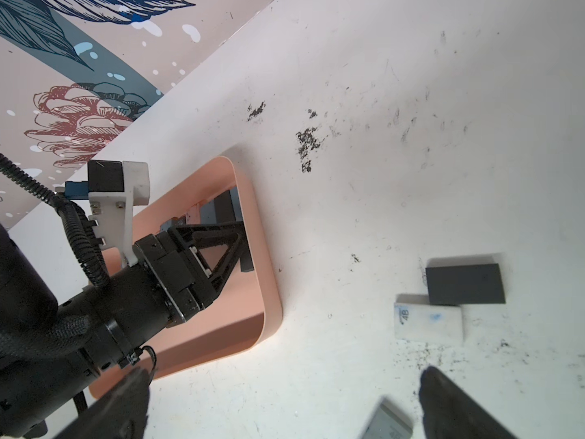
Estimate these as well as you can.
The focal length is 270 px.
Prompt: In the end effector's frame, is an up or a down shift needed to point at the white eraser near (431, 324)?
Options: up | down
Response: down

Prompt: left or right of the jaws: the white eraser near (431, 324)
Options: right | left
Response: right

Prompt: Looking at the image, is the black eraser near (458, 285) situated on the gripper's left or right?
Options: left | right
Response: right

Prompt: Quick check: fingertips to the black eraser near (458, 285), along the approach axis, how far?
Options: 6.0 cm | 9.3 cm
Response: 9.3 cm

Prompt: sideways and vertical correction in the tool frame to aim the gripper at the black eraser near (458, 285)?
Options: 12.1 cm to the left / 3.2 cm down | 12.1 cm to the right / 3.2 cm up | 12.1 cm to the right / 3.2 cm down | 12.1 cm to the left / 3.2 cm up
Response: 12.1 cm to the right / 3.2 cm down

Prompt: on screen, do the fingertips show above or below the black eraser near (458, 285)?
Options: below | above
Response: below

